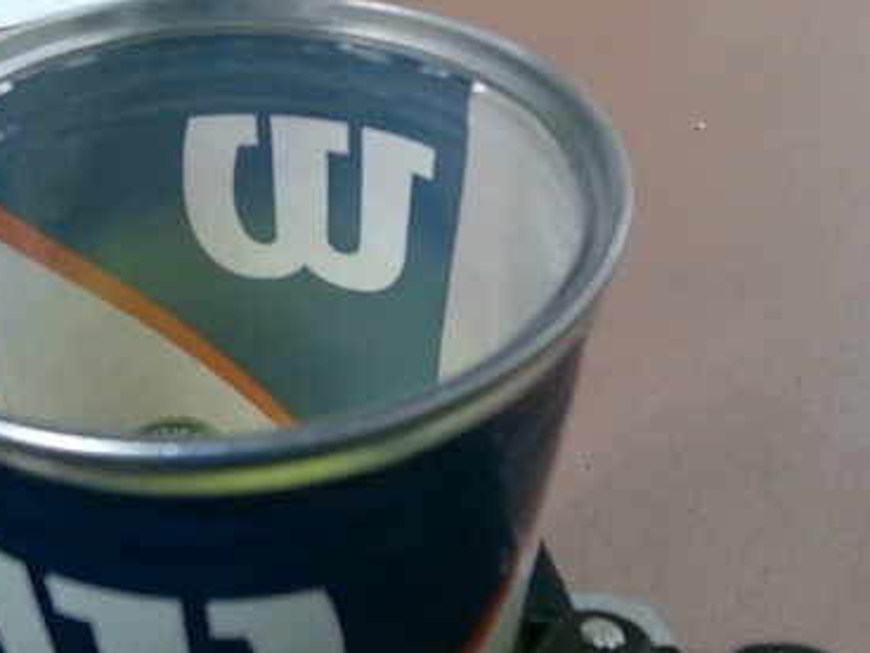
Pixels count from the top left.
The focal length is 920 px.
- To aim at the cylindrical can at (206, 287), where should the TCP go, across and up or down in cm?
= left: 0.7 and up: 5.3
